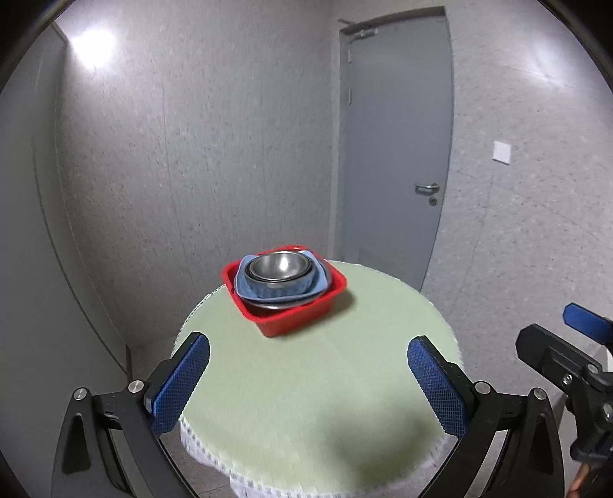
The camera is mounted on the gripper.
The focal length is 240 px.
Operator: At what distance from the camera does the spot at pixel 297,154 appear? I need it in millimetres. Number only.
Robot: 1514
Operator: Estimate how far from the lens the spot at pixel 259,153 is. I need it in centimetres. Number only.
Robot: 135.8
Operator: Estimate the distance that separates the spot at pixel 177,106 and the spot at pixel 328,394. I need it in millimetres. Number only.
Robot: 1442
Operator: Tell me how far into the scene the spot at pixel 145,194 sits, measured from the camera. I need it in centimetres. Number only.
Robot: 106.1
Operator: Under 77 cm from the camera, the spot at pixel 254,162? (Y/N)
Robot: N
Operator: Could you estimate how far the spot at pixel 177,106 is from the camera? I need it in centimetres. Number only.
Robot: 93.3
